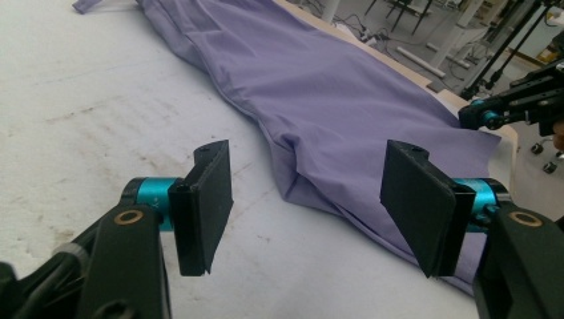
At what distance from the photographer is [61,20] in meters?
0.25

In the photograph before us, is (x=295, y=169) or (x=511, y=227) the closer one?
(x=511, y=227)

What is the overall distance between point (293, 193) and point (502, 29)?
149.2 centimetres

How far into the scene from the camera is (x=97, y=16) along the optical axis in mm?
275

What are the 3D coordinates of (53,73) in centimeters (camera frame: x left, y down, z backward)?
(15.9, -6.0, -20.0)

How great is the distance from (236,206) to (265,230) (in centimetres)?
2.2

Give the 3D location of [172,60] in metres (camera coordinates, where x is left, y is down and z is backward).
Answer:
(0.098, -0.088, -0.257)

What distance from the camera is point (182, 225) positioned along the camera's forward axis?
75 millimetres

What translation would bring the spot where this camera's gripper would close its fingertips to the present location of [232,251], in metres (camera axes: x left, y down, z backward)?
(0.035, 0.039, -0.031)

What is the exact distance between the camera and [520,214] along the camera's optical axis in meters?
0.07

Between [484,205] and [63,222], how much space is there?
0.539 feet

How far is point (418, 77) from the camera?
46.1 cm

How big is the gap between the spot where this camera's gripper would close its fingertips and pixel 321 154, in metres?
0.09

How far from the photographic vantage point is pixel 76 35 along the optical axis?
0.791ft

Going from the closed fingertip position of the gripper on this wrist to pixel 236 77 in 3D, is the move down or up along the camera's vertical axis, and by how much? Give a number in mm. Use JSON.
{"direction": "up", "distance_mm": 75}

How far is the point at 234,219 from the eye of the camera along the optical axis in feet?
0.52

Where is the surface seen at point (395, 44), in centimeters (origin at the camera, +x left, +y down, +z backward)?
(-109.5, -110.9, -277.1)

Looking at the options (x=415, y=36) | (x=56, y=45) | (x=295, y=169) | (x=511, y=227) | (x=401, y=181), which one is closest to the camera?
(x=511, y=227)

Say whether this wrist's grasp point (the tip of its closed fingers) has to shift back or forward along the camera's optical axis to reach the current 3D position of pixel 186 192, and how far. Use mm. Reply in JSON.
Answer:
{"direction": "back", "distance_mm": 41}

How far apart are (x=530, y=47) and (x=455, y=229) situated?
12.172 feet

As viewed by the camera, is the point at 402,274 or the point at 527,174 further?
the point at 527,174

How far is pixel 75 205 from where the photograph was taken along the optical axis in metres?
0.14

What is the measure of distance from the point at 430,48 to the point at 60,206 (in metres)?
3.55

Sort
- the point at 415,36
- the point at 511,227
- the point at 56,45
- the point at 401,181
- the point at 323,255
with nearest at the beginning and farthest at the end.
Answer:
the point at 511,227, the point at 401,181, the point at 323,255, the point at 56,45, the point at 415,36

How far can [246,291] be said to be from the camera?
0.13 m

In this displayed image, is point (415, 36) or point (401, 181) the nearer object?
point (401, 181)

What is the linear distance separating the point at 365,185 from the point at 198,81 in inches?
6.26
